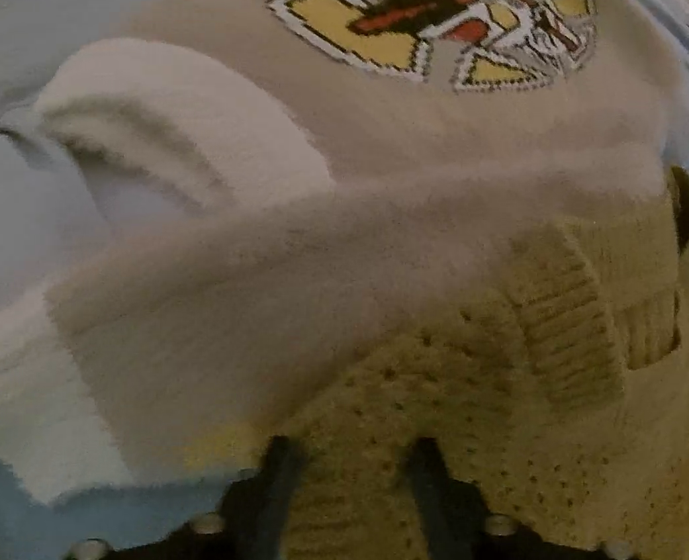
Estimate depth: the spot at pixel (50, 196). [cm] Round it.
12 cm
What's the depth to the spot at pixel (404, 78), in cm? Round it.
16 cm
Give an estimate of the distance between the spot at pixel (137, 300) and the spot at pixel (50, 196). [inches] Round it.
2 in
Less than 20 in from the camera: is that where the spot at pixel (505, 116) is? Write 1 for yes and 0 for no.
1
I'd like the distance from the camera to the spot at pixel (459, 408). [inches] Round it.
5 in
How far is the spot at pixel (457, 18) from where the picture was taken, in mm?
181 mm
